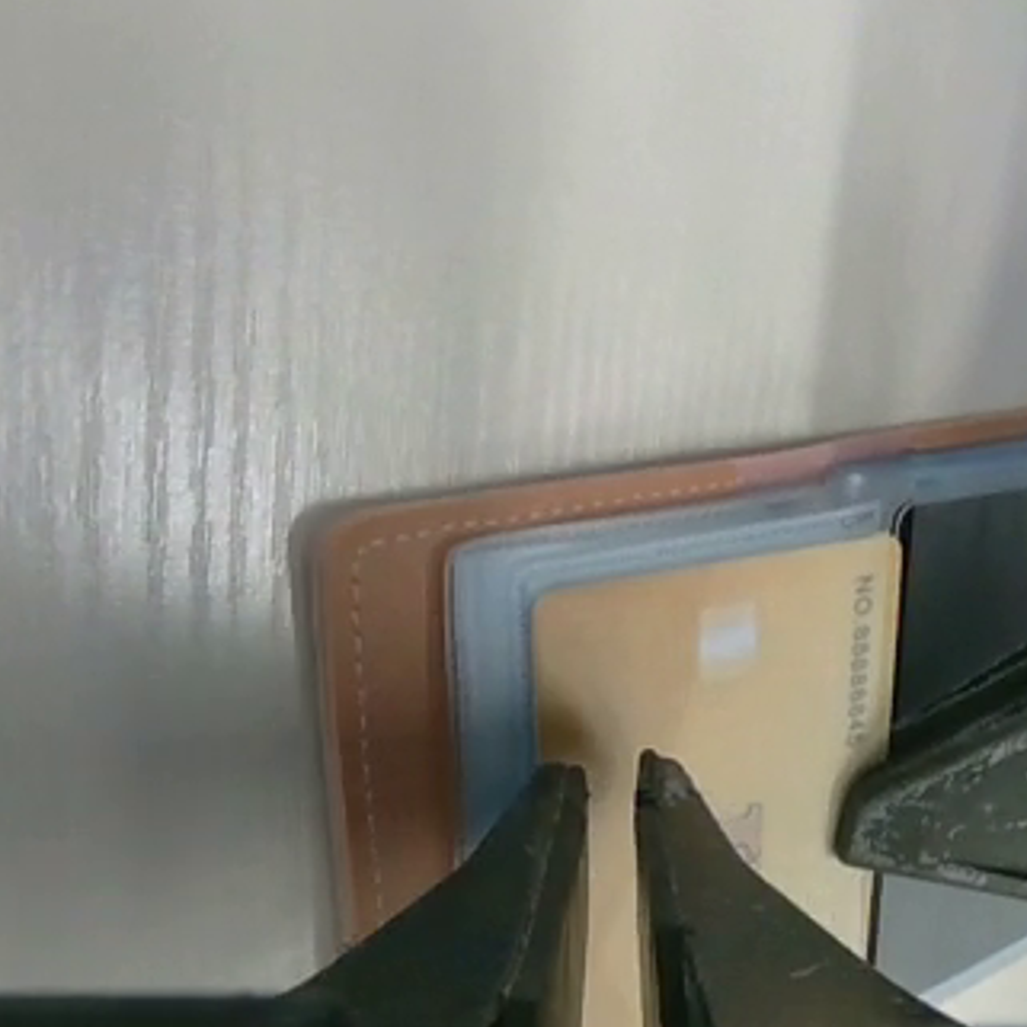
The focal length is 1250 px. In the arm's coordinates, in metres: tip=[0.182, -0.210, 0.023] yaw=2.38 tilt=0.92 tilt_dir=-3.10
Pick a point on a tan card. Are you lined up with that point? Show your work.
Tan card: at (727, 705)
Spot straight below the gripper: (540, 761)
Error right in the picture ≈ 0.026 m
Error up in the picture ≈ 0.004 m
Picture right, in the arm's axes = (cos(yaw), sin(yaw)) = (cos(2.38), sin(2.38)) = (-0.724, 0.690)
Picture up, in the arm's axes = (-sin(yaw), cos(yaw)) = (-0.690, -0.724)
Move = error right * picture right + error up * picture up = 0.026 * (-0.724, 0.690) + 0.004 * (-0.690, -0.724) = (-0.022, 0.015) m
Goal = tip + move = (0.182, -0.210) + (-0.022, 0.015) = (0.160, -0.195) m
Distance to move = sqrt((-0.022)^2 + 0.015^2) = 0.027 m
Lined up (within 0.02 m)? 0.027 >= 0.02, so no
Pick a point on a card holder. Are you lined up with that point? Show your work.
Card holder: at (363, 692)
Spot straight below the gripper: (540, 761)
Error right in the picture ≈ -0.025 m
Error up in the picture ≈ 0.015 m
Picture right, in the arm's axes = (cos(yaw), sin(yaw)) = (cos(2.38), sin(2.38)) = (-0.724, 0.690)
Picture up, in the arm's axes = (-sin(yaw), cos(yaw)) = (-0.690, -0.724)
Move = error right * picture right + error up * picture up = -0.025 * (-0.724, 0.690) + 0.015 * (-0.690, -0.724) = (0.008, -0.028) m
Goal = tip + move = (0.182, -0.210) + (0.008, -0.028) = (0.190, -0.238) m
Distance to move = sqrt(0.008^2 + (-0.028)^2) = 0.029 m
Lined up (within 0.02 m)? 0.029 >= 0.02, so no
